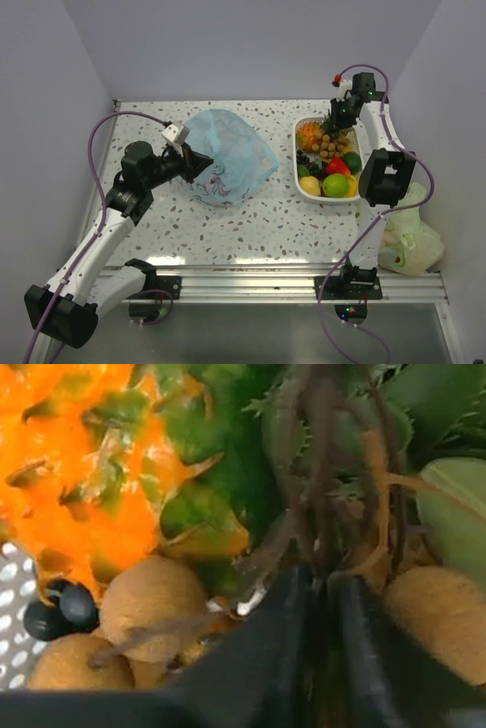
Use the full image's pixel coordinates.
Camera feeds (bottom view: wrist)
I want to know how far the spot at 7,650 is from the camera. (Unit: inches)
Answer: Depth: 10.8 inches.
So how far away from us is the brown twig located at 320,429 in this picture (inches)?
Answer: 5.3 inches or so.
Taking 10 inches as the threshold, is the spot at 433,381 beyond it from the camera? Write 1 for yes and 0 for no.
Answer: 0
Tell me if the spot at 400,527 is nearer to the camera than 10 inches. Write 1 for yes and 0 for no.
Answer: 1
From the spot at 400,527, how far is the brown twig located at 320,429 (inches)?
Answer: Approximately 1.1 inches.
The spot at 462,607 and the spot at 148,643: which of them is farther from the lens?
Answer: The spot at 148,643 is further away.
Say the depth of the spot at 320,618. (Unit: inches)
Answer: Around 4.8 inches.
